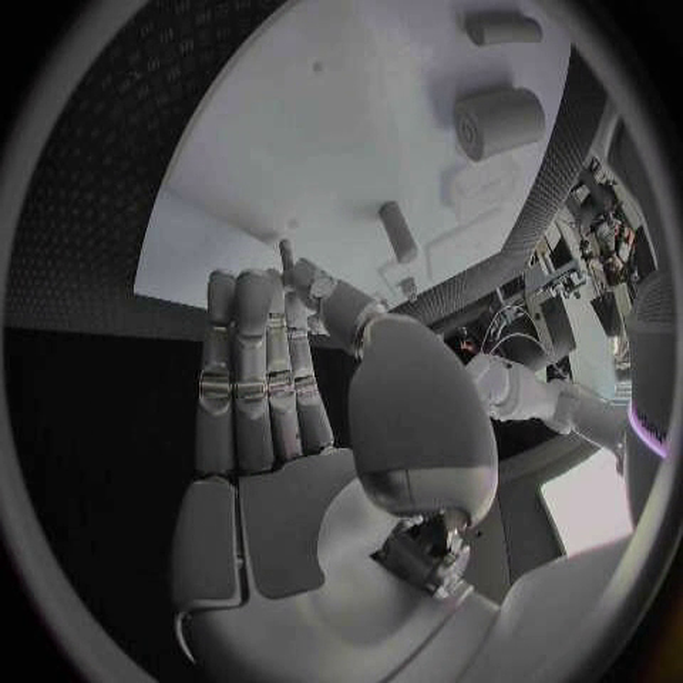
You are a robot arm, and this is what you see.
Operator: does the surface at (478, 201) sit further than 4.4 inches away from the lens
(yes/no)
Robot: yes
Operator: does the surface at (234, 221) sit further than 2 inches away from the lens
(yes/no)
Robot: yes
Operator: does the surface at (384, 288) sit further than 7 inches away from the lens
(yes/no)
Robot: yes
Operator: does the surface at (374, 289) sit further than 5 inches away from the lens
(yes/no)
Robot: yes
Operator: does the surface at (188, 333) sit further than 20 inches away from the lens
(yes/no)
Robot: no
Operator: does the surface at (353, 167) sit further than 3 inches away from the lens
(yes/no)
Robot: yes
